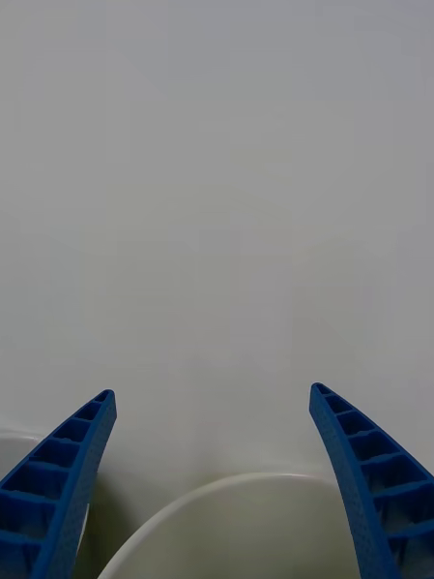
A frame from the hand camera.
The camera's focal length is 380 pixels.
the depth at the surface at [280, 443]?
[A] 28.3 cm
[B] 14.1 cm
A
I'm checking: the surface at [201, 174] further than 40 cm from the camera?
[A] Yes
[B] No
B
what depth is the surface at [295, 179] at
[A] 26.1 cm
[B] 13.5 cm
A
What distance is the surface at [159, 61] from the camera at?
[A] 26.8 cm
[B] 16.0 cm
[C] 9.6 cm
A
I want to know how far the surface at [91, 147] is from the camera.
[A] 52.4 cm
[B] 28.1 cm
B
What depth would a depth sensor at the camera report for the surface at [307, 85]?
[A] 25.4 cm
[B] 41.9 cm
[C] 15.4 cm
A
